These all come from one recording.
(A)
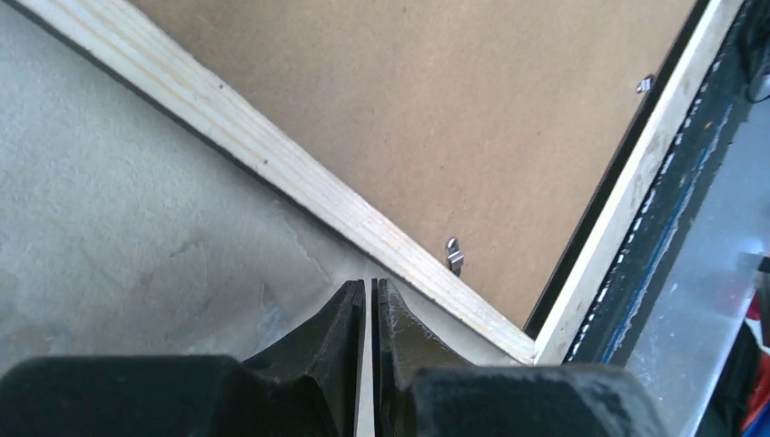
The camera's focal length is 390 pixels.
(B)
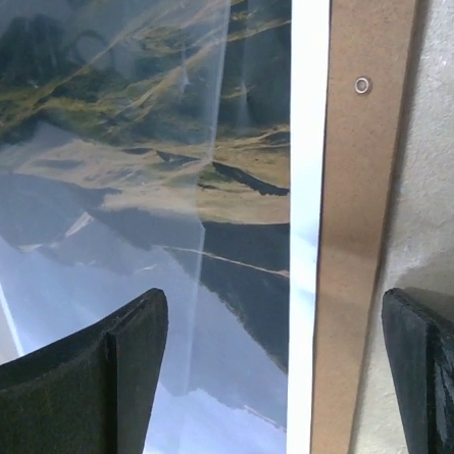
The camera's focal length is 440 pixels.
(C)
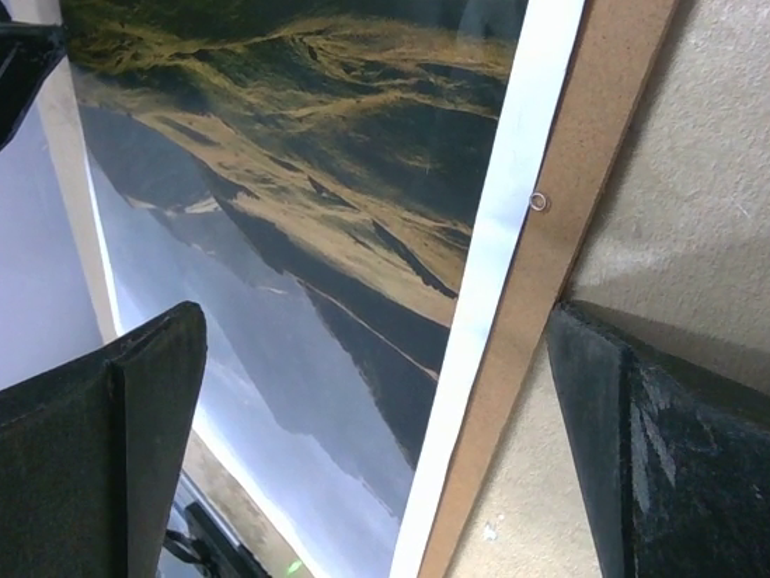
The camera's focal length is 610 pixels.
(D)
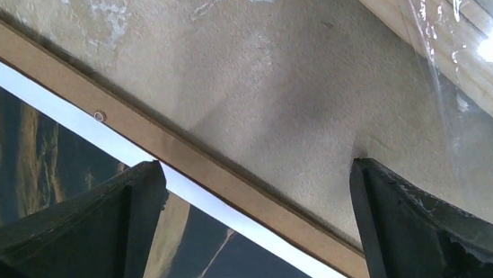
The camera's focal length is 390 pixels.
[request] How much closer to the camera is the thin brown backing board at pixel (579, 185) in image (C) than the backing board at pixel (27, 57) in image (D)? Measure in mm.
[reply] 22 millimetres
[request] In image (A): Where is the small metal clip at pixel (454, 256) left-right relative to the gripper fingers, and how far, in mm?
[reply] 39 millimetres right
